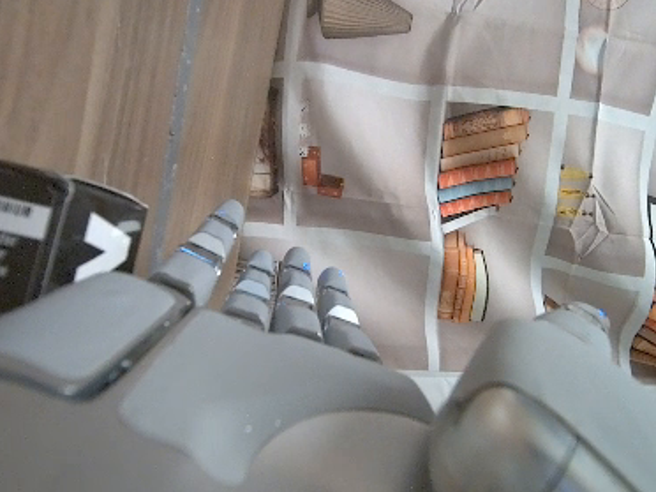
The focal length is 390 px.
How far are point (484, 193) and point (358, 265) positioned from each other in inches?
7.62

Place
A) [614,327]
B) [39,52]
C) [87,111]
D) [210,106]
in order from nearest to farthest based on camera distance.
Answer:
[39,52] < [87,111] < [210,106] < [614,327]

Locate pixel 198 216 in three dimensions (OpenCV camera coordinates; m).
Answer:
(-0.106, -0.023, 0.328)

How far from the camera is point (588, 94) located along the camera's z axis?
48.8 cm

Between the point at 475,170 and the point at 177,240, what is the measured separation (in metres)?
0.395

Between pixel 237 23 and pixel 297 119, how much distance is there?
0.601 ft

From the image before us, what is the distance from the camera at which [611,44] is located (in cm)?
48.8

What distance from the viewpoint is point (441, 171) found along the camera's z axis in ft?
1.730

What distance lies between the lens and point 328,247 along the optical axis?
0.531 metres

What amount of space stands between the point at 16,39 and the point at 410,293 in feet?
1.585

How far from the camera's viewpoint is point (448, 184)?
53.1 centimetres

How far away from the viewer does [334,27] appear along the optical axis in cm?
48.9

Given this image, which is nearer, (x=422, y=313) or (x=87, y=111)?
(x=87, y=111)

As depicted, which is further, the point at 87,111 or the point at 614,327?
the point at 614,327

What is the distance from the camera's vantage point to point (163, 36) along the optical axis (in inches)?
8.28

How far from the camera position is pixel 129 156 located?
202mm

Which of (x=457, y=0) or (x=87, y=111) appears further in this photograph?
(x=457, y=0)

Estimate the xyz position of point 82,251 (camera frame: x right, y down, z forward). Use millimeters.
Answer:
(-63, 1, 104)

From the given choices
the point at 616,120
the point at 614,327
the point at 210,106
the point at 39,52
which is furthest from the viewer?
the point at 614,327

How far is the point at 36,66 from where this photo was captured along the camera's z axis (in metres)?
0.133

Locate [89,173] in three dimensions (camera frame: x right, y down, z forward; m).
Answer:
(-0.102, -0.029, 0.173)

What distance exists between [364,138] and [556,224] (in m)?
0.277

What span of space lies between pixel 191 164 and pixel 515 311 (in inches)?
18.35
